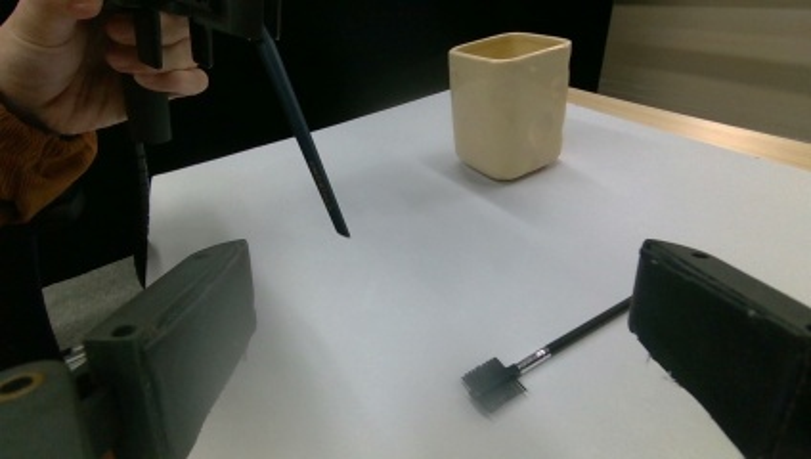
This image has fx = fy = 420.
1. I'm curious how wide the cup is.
The real width of the cup is roughly 97 millimetres.
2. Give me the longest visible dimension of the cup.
The overall length of the cup works out to 139 millimetres.
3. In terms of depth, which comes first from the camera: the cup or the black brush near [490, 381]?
In this photo, of the cup and the black brush near [490, 381], the one closer to the camera is the black brush.
